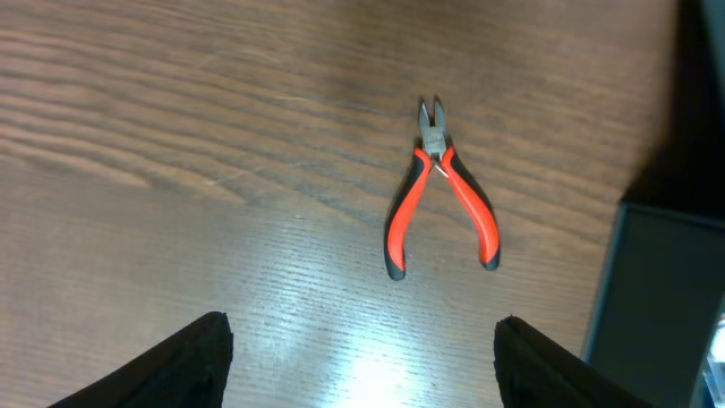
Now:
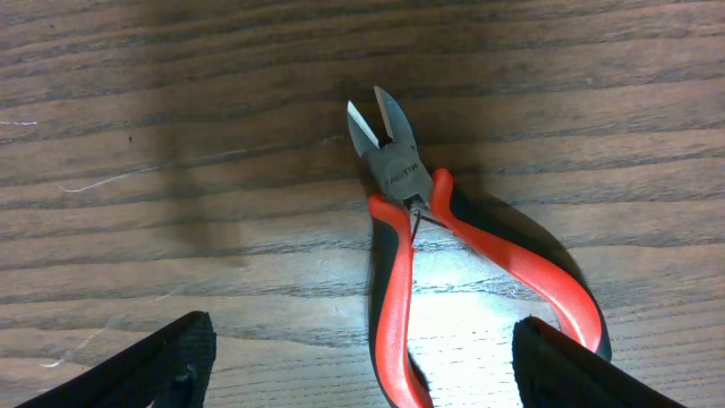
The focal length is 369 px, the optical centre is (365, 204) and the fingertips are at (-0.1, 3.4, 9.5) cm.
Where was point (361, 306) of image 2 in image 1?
[388, 204]
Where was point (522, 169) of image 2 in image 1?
[484, 162]
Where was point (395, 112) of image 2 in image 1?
[440, 114]
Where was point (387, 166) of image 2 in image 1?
[430, 135]
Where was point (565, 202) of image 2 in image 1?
[499, 184]
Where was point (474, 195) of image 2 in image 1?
[461, 164]
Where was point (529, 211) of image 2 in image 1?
[481, 183]
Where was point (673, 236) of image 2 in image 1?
[541, 218]
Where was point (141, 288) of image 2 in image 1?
[283, 156]
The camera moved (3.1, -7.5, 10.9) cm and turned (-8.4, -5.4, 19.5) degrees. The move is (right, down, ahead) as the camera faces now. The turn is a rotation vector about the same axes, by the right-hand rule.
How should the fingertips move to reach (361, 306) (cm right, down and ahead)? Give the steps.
Match in image 1: (388, 204)
Lens distortion: small
Without the rotation = (388, 204) rotated by (8.4, 5.4, -19.5) degrees = (412, 136)
Parallax in y = 136 − 306 = -170 px
Pixels from centre = 136 − 204 = -68 px
Depth = (focal length × move down − pixels from centre × move ahead) ÷ parallax = (369 × (-7.5) − (-68) × 10.9) ÷ (-170) = (-2767.5 − (-741.2)) ÷ (-170) = -2026.3 ÷ (-170) = 11.9 cm
Right of the camera = (x − centre x) × depth ÷ focal length = (361 − 365) × 11.9 ÷ 369 = -0.1 cm
Down from the camera = (y − centre y) × depth ÷ focal length = (306 − 204) × 11.9 ÷ 369 = 3.3 cm
From the fingertips = (right, down, depth) − fingertips = (-0.1, 3.3, 11.9) − (-0.1, 3.4, 9.5) = (0.0, -0.1, 2.4) cm
Is that point where the fingertips would close? no
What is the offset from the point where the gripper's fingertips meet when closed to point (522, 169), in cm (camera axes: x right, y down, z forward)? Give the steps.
Match in image 1: (484, 162)
Lens distortion: small
Without the rotation = (484, 162) rotated by (8.4, 5.4, -19.5) degrees = (496, 58)
Parallax in y = 58 − 169 = -111 px
Pixels from centre = 58 − 204 = -146 px
Depth = (focal length × move down − pixels from centre × move ahead) ÷ parallax = (369 × (-7.5) − (-146) × 10.9) ÷ (-111) = (-2767.5 − (-1591.4)) ÷ (-111) = -1176.1 ÷ (-111) = 10.6 cm
Right of the camera = (x − centre x) × depth ÷ focal length = (522 − 365) × 10.6 ÷ 369 = 4.5 cm
Down from the camera = (y − centre y) × depth ÷ focal length = (169 − 204) × 10.6 ÷ 369 = -1.0 cm
From the fingertips = (right, down, depth) − fingertips = (4.5, -1.0, 10.6) − (-0.1, 3.4, 9.5) = (4.6, -4.4, 1.1) cm
Is that point where the fingertips would close? no
